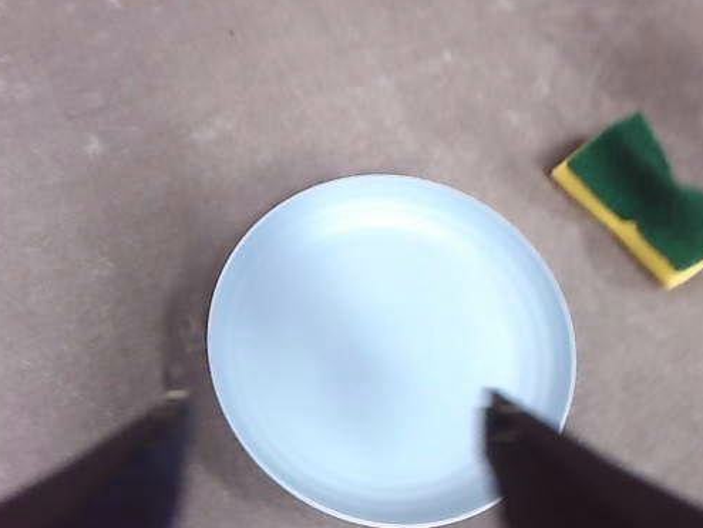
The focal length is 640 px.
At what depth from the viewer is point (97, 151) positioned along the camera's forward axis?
41.8 centimetres

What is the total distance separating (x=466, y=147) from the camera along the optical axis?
1.466 ft

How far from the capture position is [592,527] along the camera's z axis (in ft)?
0.29

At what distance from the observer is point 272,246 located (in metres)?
0.38

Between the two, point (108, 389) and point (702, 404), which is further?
point (702, 404)

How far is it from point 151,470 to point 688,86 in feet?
1.66

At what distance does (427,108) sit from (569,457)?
0.39 meters

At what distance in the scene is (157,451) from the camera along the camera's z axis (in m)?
0.11

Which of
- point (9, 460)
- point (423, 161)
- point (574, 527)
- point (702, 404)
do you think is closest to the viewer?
point (574, 527)

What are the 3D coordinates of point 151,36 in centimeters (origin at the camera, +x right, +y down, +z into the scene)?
(-14.2, -16.2, 46.4)

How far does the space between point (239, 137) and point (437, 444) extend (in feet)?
0.77

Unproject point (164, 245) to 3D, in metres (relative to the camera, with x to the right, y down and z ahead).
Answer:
(-0.114, -0.011, 0.393)

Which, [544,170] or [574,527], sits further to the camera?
[544,170]

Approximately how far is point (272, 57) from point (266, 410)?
25.6cm

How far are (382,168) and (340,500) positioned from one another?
0.703 feet

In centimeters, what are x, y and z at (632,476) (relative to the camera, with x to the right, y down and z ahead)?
(4.1, 3.1, 9.5)

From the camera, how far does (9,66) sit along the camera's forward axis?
0.44 metres

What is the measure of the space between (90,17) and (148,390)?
28.1cm

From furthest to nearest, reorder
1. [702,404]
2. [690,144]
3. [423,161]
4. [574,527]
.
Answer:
[690,144] > [423,161] > [702,404] > [574,527]

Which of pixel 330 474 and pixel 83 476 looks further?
pixel 330 474

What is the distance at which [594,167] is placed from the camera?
0.41m

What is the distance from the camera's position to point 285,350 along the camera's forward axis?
1.202 ft

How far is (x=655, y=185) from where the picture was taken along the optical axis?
1.323 ft
